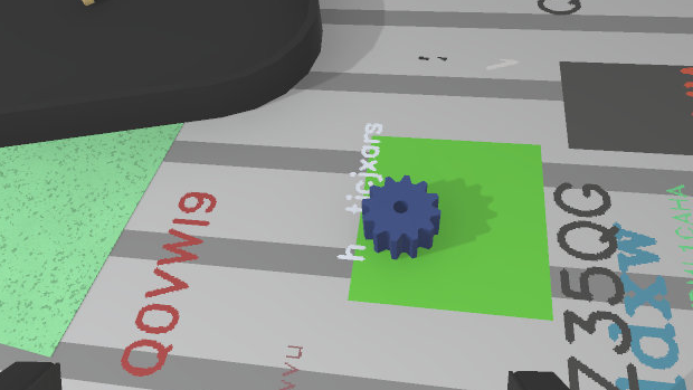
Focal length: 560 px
1. Work out how far the gear @ x=400, y=226 is from the camera's viewpoint. [millimetres]
204 mm
2. So which is further, the point at x=675, y=221 or the point at x=76, y=149?
The point at x=76, y=149
3. What's the straight distance from the gear @ x=400, y=226 over to the point at x=576, y=363? [millimetres]
75 mm
4. I want to know how far the point at x=438, y=293 is from the camera. [millimetres]
203 mm
5. In this image, which is closer: the point at x=3, y=136 or the point at x=495, y=283?
The point at x=495, y=283
6. How far off is the point at x=576, y=363 from whoever took this picture? [millimetres]
185 mm
7. does the camera sit more than 600 mm from the point at x=139, y=139
True or false?
False
